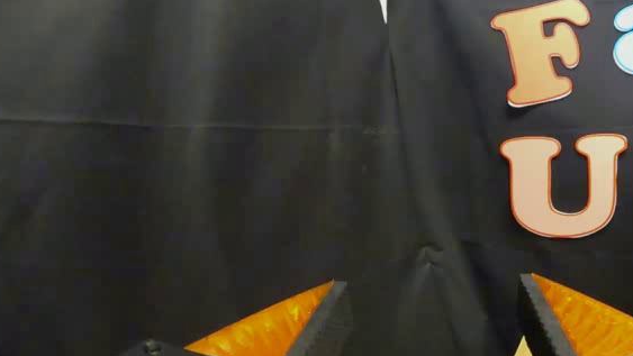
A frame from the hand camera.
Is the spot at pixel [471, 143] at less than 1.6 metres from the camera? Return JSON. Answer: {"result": true}
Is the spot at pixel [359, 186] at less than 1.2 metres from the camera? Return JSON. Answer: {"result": true}
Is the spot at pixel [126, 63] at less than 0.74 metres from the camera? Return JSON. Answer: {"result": true}
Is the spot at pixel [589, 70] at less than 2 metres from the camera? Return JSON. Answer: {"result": true}
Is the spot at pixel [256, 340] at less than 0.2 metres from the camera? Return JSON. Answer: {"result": true}
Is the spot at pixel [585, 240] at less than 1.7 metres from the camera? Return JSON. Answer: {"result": true}
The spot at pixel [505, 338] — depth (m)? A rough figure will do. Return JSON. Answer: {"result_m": 1.00}
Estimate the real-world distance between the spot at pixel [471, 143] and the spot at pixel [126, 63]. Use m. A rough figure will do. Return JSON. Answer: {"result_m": 0.89}
